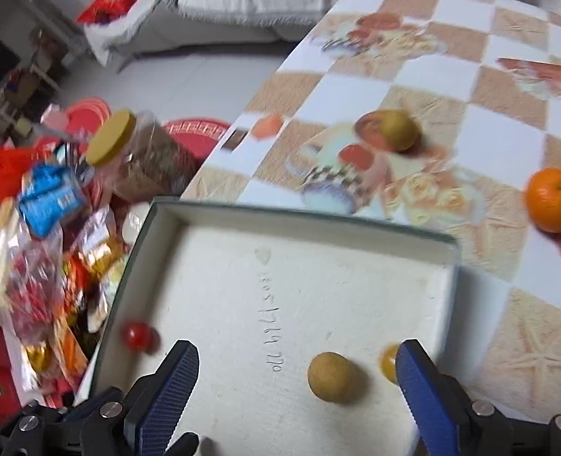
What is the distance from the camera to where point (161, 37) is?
1471 mm

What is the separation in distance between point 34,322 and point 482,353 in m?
0.624

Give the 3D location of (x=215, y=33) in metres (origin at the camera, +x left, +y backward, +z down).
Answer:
(0.297, -1.204, -0.880)

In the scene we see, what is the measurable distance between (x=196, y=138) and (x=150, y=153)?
17.8 centimetres

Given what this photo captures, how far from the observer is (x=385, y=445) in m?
0.131

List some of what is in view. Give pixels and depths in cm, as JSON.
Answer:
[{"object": "red cherry tomato", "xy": [137, 334], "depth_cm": 20.4}, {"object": "shallow white box lid", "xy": [160, 215], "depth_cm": 23.5}, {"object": "tan longan", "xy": [330, 376], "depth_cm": 14.1}]

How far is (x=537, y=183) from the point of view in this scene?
0.135 m

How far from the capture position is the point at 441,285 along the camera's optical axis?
0.157m

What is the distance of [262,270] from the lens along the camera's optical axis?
20.4 centimetres

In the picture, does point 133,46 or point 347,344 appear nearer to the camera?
point 347,344

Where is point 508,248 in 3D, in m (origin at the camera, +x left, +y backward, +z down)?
(-0.135, -0.151, 0.009)

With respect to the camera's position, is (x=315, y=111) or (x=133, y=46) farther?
(x=133, y=46)

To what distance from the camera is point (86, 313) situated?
424 millimetres

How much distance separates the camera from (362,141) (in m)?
0.224

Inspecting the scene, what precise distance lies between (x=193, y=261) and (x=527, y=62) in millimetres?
348

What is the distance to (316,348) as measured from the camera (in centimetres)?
16.9

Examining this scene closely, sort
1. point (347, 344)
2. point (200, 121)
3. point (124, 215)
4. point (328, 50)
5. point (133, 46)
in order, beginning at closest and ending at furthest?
point (347, 344) < point (328, 50) < point (124, 215) < point (200, 121) < point (133, 46)

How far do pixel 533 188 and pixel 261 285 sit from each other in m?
0.180
